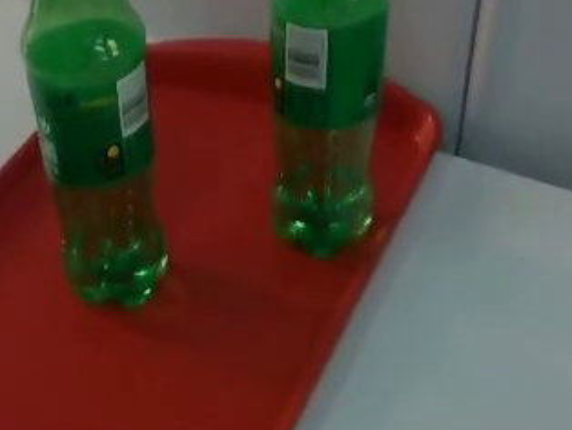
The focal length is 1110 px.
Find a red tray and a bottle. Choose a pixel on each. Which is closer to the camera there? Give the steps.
Red tray: at (186, 389), depth ≈ 59.9 cm
Bottle: at (82, 33), depth ≈ 51.6 cm
Depths: 51.6 < 59.9
Closer: bottle
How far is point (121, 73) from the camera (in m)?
0.532
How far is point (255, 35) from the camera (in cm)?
79.2
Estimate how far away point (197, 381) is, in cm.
60.3
